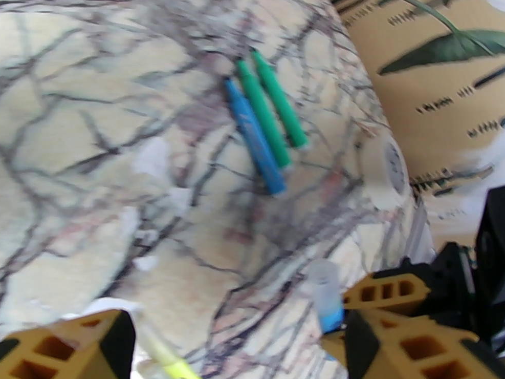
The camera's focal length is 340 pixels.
Is the teal pen at (149, 370) to the left of the tool center point of the end effector? (yes/no)

yes

In the frame, is the dark green pen at (288, 116) right or left of the jaws?

right

Which is it in the photo: is the teal pen at (149, 370) to the left or to the right of the pen cap at (322, 272)?

left

Moving the teal pen at (149, 370) toward the dark green pen at (288, 116): up or down, as seen in the picture?

up

Benchmarked against the dark green pen at (288, 116), is the teal pen at (149, 370) farther or closer from the viewer's standpoint?

closer

would the pen cap at (322, 272) travel farther from the camera or closer to it on its way to the dark green pen at (288, 116)?

farther

For moving the dark green pen at (288, 116) to the pen cap at (322, 272), state the direction in the image: up or down.

down

